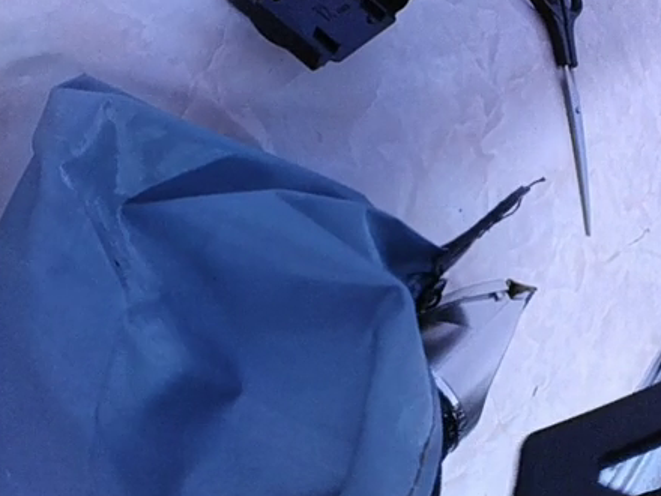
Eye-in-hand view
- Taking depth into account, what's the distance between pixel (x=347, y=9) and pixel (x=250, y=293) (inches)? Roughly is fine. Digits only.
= 4
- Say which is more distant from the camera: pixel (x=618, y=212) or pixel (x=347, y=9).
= pixel (x=618, y=212)
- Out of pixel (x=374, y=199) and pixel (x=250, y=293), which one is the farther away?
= pixel (x=374, y=199)
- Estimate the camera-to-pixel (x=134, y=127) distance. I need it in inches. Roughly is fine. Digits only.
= 5
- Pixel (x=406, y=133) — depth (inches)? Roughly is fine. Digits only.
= 7
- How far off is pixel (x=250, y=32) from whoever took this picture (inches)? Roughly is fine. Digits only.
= 6
